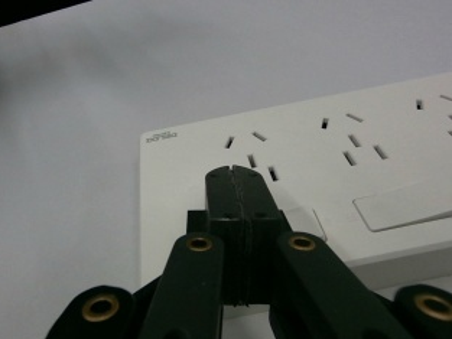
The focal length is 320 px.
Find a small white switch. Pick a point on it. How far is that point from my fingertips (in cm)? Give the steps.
Where the fingertips would meet: at (227, 191), depth ~ 11.2 cm
Small white switch: at (413, 205), depth ~ 10.5 cm
Ahead = object depth - fingertip depth = 10.5 - 11.2 = -0.7 cm
Right of the fingertips ~ 6.2 cm
Down from the fingertips ~ 0.4 cm
Straight-line distance = sqrt(ahead**2 + right**2 + down**2) = sqrt((-0.7)**2 + 6.2**2 + 0.4**2) = 6.3 cm
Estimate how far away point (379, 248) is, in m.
0.10
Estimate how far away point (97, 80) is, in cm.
24.5
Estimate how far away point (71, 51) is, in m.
0.29
